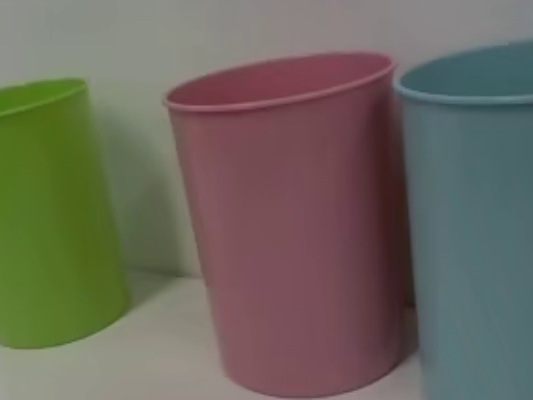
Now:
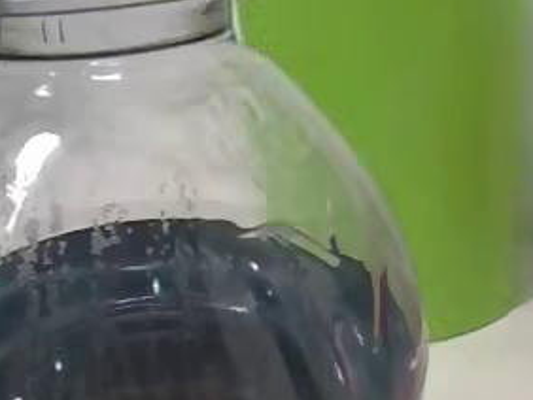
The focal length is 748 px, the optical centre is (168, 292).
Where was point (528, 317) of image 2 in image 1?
[133, 316]
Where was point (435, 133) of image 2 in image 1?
[51, 212]
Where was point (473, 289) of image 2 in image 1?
[94, 302]
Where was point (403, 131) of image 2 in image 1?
[32, 212]
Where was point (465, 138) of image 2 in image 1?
[70, 214]
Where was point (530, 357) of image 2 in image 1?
[129, 337]
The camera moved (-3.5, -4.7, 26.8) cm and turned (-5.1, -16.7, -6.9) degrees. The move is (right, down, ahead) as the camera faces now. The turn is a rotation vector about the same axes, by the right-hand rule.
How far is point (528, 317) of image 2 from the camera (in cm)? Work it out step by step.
Same point in image 1: (133, 316)
Lens distortion: small
Corrected for the turn = (133, 316) rotated by (5.1, 16.7, 6.9) degrees = (356, 258)
Disparity in x = 356 - 528 = -172 px
Pixels from centre = 356 - 168 = 188 px
Depth = (focal length * move right - pixels from centre * move ahead) / disparity = (748 * (-3.5) - 188 * 26.8) / (-172) = (-2618 - 5038.4) / (-172) = -7656.4 / (-172) = 44.5 cm
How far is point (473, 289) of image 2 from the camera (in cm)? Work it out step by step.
Same point in image 1: (94, 302)
Lens distortion: small
Corrected for the turn = (94, 302) rotated by (5.1, 16.7, 6.9) degrees = (317, 239)
Disparity in x = 317 - 473 = -156 px
Pixels from centre = 317 - 168 = 149 px
Depth = (focal length * move right - pixels from centre * move ahead) / disparity = (748 * (-3.5) - 149 * 26.8) / (-156) = (-2618 - 3993.2) / (-156) = -6611.2 / (-156) = 42.4 cm
